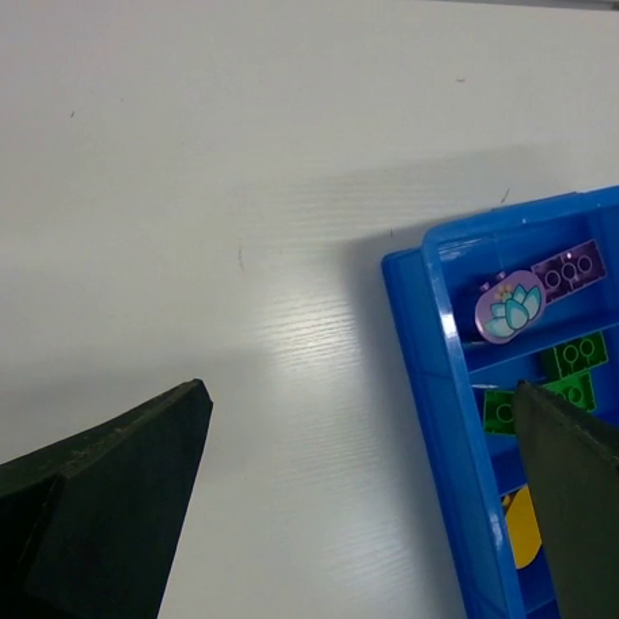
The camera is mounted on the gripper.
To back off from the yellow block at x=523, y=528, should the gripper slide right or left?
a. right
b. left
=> b.
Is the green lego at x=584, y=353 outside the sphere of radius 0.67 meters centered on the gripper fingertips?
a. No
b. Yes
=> a.
